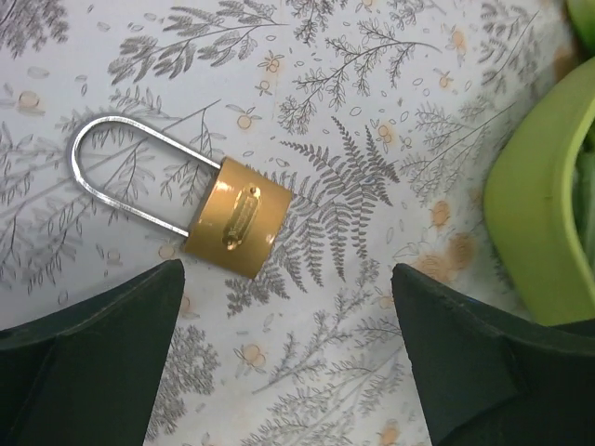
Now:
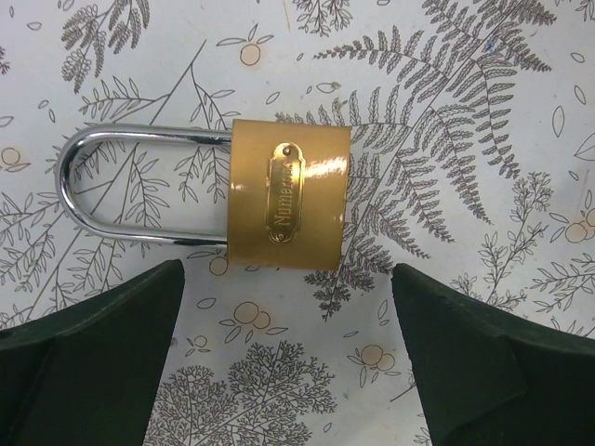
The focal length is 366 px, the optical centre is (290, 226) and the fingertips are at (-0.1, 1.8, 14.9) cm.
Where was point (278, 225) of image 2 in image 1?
[230, 235]
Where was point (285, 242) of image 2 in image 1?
[229, 249]
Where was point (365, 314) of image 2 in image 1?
[256, 320]
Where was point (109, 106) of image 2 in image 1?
[134, 105]
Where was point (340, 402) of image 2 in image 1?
[217, 387]
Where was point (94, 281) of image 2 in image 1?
[53, 227]
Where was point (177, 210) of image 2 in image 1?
[152, 199]
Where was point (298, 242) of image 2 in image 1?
[236, 252]
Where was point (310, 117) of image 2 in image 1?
[265, 175]
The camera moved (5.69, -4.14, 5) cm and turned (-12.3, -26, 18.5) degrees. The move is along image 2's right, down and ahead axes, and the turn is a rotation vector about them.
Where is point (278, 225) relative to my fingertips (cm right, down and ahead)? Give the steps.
Match in image 1: (230, 235)
Lens distortion: small
Without the rotation = (230, 235) rotated by (12.3, 26, -18.5) degrees = (391, 146)
Parallax in x = 391 - 278 = 113 px
Pixels from centre = 391 - 290 = 101 px
Depth = (focal length * move right - pixels from centre * move ahead) / parallax = (366 * 5.69 - 101 * 5) / 113 = (2082.54 - 505) / 113 = 1577.54 / 113 = 14.0 cm
Right of the camera = (x - centre x) * depth / focal length = (278 - 290) * 14.0 / 366 = -0.5 cm
Down from the camera = (y - centre y) * depth / focal length = (225 - 226) * 14.0 / 366 = 0.0 cm
From the fingertips = (right, down, depth) - fingertips = (-0.5, 0.0, 14.0) - (-0.1, 1.8, 14.9) = (-0.4, -1.8, -0.9) cm
Between the fingers? no
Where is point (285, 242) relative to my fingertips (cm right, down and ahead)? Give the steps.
Match in image 1: (229, 249)
Lens distortion: small
Without the rotation = (229, 249) rotated by (12.3, 26, -18.5) degrees = (394, 161)
Parallax in x = 394 - 285 = 109 px
Pixels from centre = 394 - 290 = 104 px
Depth = (focal length * move right - pixels from centre * move ahead) / parallax = (366 * 5.69 - 104 * 5) / 109 = (2082.54 - 520) / 109 = 1562.54 / 109 = 14.3 cm
Right of the camera = (x - centre x) * depth / focal length = (285 - 290) * 14.3 / 366 = -0.2 cm
Down from the camera = (y - centre y) * depth / focal length = (242 - 226) * 14.3 / 366 = 0.6 cm
From the fingertips = (right, down, depth) - fingertips = (-0.2, 0.6, 14.3) - (-0.1, 1.8, 14.9) = (-0.1, -1.2, -0.6) cm
Between the fingers? maybe
